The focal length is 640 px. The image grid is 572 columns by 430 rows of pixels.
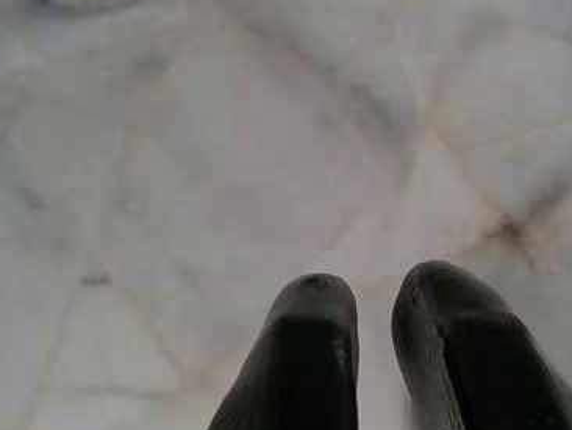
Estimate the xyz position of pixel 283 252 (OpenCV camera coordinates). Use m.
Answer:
(-0.001, 0.043, 0.707)

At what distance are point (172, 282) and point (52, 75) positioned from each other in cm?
32.2

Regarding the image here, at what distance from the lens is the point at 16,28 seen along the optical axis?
867 millimetres

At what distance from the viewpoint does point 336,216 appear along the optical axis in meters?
0.701

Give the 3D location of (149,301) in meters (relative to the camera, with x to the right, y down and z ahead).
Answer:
(-0.154, 0.099, 0.732)

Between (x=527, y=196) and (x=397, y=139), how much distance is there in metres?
0.152

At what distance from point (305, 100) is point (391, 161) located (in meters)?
0.122

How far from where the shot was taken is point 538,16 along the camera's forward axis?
27.18 inches

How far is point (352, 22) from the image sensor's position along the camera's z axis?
2.416 feet

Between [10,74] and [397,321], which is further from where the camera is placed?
[10,74]

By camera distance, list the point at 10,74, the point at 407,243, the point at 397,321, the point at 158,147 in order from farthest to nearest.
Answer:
the point at 10,74 → the point at 158,147 → the point at 407,243 → the point at 397,321

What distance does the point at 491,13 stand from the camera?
0.703 m

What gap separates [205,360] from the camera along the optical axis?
2.319ft

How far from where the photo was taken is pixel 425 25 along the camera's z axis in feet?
2.353

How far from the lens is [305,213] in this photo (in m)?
0.708

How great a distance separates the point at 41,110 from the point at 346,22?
15.70 inches

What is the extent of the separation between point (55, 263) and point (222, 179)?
22.8 centimetres

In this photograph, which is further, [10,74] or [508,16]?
[10,74]

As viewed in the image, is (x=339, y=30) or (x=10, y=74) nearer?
(x=339, y=30)

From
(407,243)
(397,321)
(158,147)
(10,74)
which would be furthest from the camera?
(10,74)

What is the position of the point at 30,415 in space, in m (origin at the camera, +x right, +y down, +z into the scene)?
(-0.297, 0.234, 0.747)

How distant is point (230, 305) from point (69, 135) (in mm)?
302

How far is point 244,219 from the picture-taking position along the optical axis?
2.369 feet
